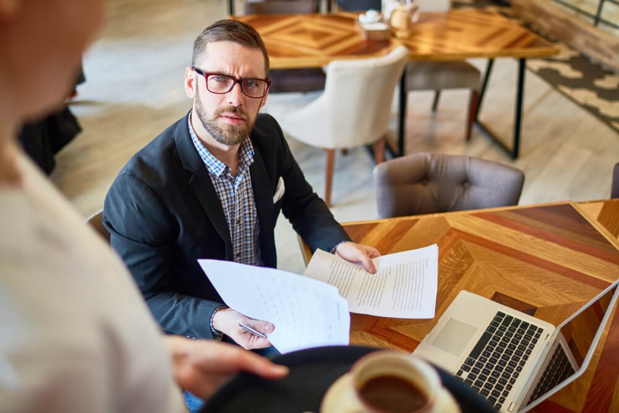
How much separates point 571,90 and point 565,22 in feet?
4.52

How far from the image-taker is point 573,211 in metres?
1.55

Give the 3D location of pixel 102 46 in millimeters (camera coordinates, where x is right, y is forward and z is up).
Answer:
(-2118, 5172, 1640)

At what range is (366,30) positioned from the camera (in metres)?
3.02

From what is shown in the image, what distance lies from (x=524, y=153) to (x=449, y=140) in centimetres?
52

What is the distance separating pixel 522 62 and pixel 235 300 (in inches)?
110

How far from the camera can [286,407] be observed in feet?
1.78

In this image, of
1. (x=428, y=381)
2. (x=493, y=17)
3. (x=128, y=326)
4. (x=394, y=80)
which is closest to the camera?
(x=128, y=326)

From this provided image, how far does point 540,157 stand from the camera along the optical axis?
348cm

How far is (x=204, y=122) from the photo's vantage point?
53.1 inches

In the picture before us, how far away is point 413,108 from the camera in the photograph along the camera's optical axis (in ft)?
13.6

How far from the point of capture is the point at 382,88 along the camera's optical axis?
2.63m

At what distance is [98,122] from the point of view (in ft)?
12.5

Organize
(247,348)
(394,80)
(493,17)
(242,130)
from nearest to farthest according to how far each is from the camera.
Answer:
(247,348) → (242,130) → (394,80) → (493,17)

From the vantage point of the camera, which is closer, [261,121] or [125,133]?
[261,121]

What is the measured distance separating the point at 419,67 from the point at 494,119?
939 millimetres

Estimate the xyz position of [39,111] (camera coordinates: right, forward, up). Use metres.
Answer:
(-0.16, 0.30, 0.06)

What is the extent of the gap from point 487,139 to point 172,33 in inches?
142

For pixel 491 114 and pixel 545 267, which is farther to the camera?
pixel 491 114

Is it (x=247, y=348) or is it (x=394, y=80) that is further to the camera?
(x=394, y=80)

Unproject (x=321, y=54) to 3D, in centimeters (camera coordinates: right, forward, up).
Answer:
(7, 285, 86)

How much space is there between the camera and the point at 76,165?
3305mm

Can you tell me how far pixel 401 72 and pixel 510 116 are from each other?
1.68 metres
